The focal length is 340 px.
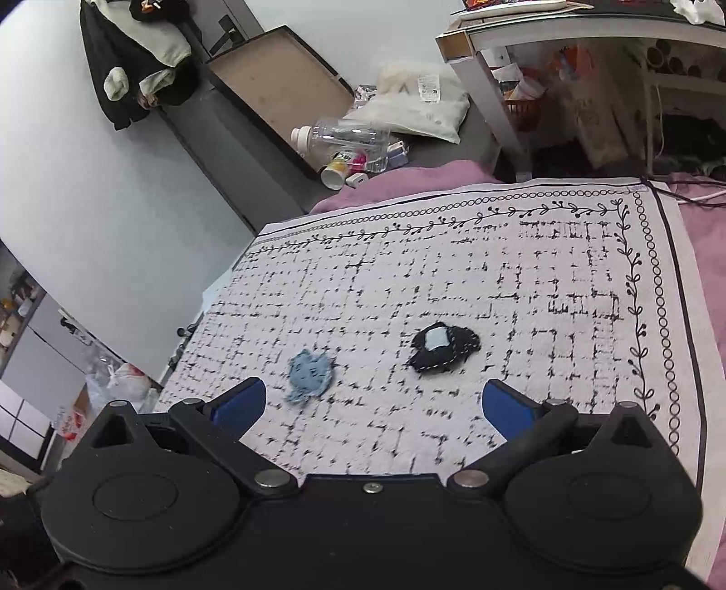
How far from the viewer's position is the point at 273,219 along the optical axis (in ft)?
5.14

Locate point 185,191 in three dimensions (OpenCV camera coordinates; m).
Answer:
(-0.898, -0.515, 1.377)

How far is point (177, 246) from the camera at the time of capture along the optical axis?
137.8 centimetres

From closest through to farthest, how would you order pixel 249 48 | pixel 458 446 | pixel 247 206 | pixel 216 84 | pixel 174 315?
pixel 458 446 < pixel 216 84 < pixel 249 48 < pixel 174 315 < pixel 247 206

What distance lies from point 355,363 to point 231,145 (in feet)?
4.18

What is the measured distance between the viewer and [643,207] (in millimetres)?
291

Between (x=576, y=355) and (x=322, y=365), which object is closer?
(x=576, y=355)

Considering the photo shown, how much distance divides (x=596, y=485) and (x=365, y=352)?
328mm

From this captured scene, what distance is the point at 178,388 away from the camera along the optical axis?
501 millimetres

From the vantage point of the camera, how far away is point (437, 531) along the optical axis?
44 millimetres

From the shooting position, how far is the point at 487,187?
451mm

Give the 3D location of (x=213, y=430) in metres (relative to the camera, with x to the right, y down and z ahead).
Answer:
(-0.039, 0.032, 0.072)

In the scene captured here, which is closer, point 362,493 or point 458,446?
point 362,493

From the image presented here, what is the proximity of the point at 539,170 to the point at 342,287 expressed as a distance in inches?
20.70

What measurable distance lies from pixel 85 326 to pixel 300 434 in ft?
4.73

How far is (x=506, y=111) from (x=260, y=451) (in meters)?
0.60

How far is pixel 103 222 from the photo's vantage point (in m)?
1.08

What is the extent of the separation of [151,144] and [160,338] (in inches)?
35.40

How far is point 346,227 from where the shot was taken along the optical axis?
0.54 metres

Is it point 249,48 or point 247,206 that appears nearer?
point 249,48

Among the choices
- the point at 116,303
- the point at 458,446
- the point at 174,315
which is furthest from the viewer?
the point at 174,315

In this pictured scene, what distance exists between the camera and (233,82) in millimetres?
621

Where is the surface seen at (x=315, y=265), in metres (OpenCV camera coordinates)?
(-0.089, -0.052, 0.514)
